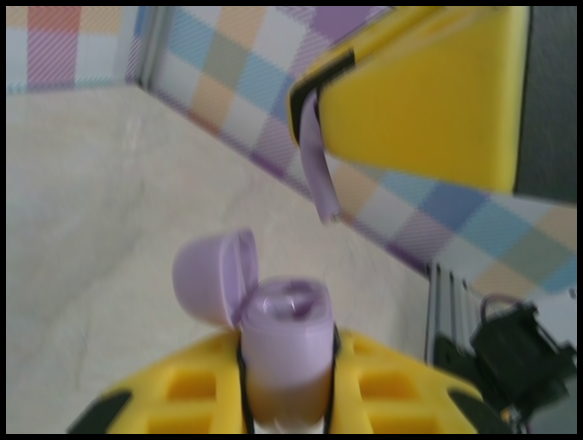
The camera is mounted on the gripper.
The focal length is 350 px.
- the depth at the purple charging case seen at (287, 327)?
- 0.067 m
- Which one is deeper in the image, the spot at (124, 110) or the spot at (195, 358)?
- The spot at (124, 110)
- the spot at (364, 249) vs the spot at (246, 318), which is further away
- The spot at (364, 249)
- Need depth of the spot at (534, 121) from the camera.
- 0.065 m
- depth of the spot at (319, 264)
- 0.530 m
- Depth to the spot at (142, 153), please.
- 0.545 m
